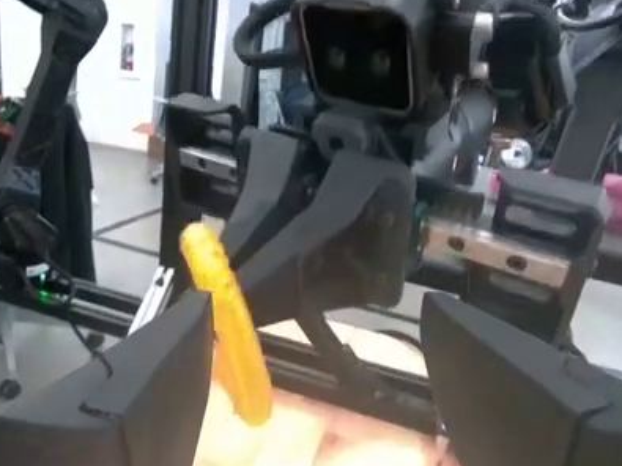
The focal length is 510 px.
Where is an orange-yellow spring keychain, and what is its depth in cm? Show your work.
Position in the image: (241, 373)
Endpoints: (199, 223), (257, 426)
Apparent span = √((257 - 199)² + (426 - 223)²) = 211 px
Actual span ≈ 5.4 cm
Distance = focal length · actual span / apparent span = 510 · 5.4 / 211 = 13.1 cm
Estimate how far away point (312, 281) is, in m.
0.168
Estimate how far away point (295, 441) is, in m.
0.480
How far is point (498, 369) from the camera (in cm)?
7.7
